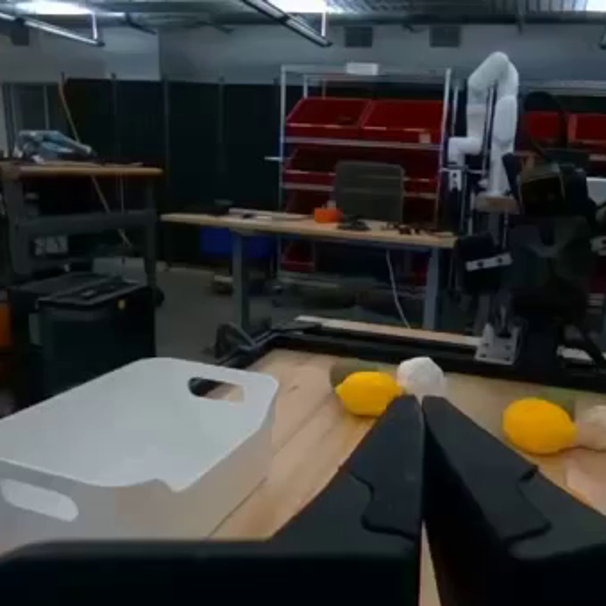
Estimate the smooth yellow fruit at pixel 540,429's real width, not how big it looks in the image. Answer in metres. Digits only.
0.066

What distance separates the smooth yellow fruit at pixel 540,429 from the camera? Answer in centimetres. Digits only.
54.0

